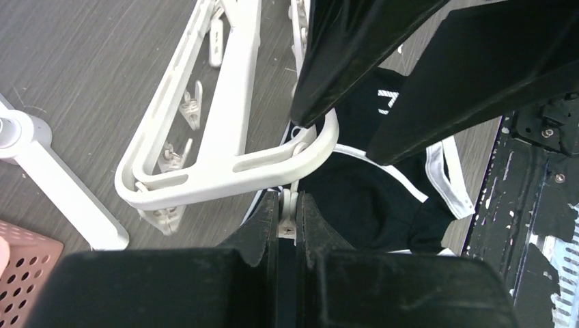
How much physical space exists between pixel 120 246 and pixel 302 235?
27.6 cm

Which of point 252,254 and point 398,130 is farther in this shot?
point 398,130

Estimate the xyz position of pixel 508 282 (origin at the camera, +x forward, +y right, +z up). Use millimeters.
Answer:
(319, 240, -128)

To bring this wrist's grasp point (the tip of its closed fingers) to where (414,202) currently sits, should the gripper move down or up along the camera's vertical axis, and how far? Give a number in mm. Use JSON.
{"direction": "down", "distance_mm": 23}

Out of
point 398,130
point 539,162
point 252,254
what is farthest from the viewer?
point 539,162

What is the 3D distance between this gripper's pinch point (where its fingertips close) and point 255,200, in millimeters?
188

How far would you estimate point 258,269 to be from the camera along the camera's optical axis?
0.042 meters

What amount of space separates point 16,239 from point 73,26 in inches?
10.91

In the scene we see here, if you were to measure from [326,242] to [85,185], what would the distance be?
34.9 centimetres

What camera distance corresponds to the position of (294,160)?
136 millimetres

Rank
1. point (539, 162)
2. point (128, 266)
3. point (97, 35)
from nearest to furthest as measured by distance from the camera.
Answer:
point (128, 266) → point (539, 162) → point (97, 35)

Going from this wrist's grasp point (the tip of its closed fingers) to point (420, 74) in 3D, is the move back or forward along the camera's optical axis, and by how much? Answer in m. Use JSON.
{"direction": "back", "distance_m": 0.025}

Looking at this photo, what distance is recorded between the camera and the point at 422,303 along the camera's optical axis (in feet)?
0.100

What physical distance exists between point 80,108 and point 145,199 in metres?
0.288

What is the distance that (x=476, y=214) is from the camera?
0.336 meters

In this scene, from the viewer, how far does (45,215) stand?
32.5 cm

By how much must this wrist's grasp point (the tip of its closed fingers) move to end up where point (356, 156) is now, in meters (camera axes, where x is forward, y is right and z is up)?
(0.190, 0.080, 0.029)

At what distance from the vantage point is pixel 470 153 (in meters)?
0.353

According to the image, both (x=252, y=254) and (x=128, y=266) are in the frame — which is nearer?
(x=128, y=266)

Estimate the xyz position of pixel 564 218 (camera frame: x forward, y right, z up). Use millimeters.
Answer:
(332, 313, -60)

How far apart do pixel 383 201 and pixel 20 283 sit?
14.39 inches

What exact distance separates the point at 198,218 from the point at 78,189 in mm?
130

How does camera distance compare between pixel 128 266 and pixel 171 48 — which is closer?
pixel 128 266

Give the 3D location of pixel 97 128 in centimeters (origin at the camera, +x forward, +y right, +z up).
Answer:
(35.0, -23.0, 4.5)

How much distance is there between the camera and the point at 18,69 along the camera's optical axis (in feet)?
1.199

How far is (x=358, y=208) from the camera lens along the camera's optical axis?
0.328 meters

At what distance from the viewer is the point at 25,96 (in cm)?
35.7
